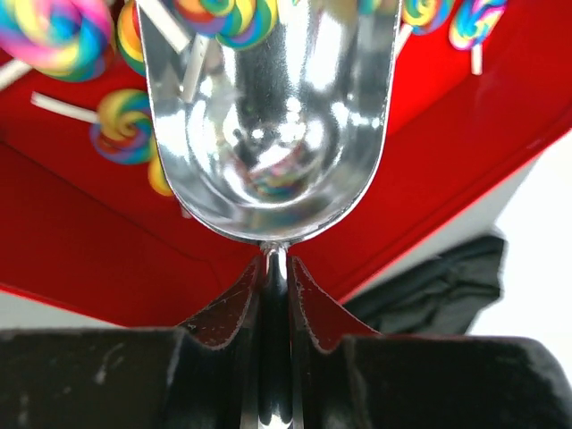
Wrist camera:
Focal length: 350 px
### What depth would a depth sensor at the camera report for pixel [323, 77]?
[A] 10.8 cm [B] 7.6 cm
[A] 10.8 cm

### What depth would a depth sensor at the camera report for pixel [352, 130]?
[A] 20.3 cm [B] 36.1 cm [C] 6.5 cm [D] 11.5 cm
[D] 11.5 cm

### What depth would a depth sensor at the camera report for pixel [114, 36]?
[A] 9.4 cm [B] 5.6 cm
[A] 9.4 cm

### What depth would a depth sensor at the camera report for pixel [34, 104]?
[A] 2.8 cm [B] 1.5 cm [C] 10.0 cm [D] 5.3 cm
[C] 10.0 cm

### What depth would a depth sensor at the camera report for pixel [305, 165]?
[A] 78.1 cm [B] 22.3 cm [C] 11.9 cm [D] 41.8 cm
[C] 11.9 cm

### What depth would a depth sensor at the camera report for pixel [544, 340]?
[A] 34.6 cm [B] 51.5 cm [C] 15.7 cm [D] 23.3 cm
[A] 34.6 cm

